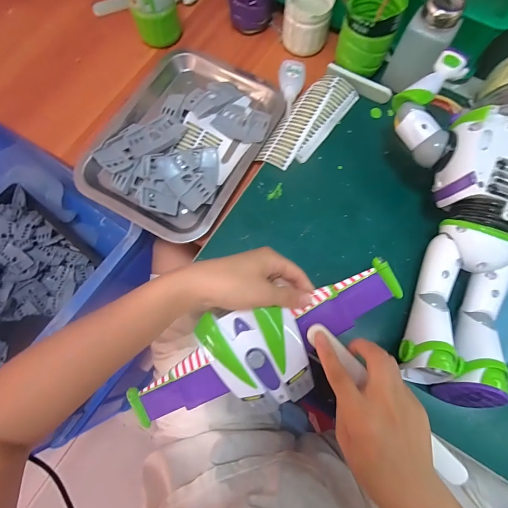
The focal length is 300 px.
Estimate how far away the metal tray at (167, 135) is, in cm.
39.2
